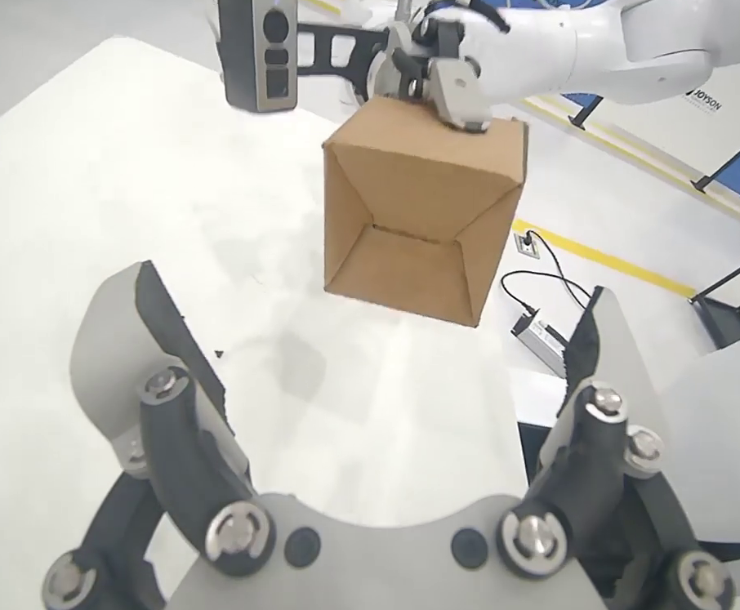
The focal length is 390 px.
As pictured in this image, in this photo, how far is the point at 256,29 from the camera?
0.196 metres

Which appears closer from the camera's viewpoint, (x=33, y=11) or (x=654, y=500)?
(x=654, y=500)

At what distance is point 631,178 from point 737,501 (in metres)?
3.077

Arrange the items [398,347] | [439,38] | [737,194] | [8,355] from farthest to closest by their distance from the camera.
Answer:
[737,194], [398,347], [8,355], [439,38]

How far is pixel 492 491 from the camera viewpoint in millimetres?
374

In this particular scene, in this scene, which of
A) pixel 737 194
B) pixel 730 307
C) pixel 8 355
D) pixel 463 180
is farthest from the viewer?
pixel 737 194

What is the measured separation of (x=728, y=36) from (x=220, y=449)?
506 millimetres

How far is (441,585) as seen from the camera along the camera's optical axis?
0.056 m

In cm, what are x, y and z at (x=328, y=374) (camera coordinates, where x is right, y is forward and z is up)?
(-3.8, 37.1, -6.4)

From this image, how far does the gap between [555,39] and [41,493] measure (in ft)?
1.666

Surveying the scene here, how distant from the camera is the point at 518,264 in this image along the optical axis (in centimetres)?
165.1

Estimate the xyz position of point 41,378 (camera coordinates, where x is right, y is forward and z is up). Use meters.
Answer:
(-0.232, 0.281, -0.052)

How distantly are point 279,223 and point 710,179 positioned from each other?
424.8cm

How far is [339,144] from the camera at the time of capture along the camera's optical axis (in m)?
0.149

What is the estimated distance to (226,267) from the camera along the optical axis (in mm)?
390

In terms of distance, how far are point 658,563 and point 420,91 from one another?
201mm

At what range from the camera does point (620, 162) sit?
9.222 ft

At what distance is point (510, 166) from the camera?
0.144 metres

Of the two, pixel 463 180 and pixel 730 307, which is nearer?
pixel 463 180

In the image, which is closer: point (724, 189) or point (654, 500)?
point (654, 500)

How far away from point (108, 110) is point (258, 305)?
0.303m

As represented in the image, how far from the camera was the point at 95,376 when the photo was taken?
0.267 feet

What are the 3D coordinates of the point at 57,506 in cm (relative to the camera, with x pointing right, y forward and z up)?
(-19.3, 24.7, -12.5)
